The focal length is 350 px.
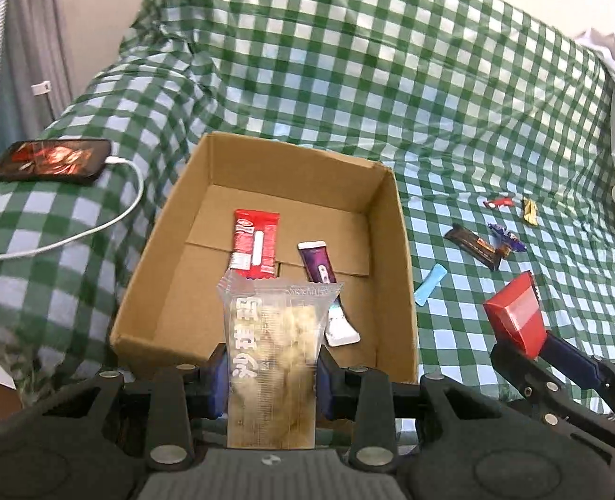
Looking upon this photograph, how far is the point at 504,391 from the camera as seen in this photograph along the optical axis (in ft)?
1.340

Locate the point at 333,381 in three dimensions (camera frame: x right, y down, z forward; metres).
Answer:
(0.009, 0.041, 0.105)

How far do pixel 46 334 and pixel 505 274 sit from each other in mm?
686

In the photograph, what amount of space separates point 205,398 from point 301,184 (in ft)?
1.515

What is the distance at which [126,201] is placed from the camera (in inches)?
15.22

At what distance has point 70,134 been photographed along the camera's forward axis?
37.2cm

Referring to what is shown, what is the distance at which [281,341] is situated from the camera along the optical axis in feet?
0.443

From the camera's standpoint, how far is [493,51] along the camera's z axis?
62.9cm

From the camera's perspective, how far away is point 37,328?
0.238m

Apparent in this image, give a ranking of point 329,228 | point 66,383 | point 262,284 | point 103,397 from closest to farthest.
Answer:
point 103,397
point 262,284
point 66,383
point 329,228

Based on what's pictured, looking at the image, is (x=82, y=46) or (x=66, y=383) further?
(x=82, y=46)

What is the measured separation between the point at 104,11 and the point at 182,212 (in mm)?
772

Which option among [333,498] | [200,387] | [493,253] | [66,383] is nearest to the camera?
[333,498]

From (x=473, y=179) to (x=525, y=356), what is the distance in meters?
0.675

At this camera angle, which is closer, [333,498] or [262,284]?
[333,498]

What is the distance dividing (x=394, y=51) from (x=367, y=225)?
40.5 centimetres

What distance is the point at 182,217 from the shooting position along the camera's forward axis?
0.421 meters

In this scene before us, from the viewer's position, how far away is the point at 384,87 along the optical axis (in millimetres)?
686

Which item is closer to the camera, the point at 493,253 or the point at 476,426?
the point at 476,426

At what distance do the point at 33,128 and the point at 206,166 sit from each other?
574mm

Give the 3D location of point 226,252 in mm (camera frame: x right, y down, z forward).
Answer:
(-108, 3, 461)

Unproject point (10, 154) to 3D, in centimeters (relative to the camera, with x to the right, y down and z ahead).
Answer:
(-37.0, -12.9, 31.2)

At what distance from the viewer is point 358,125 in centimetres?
72.4
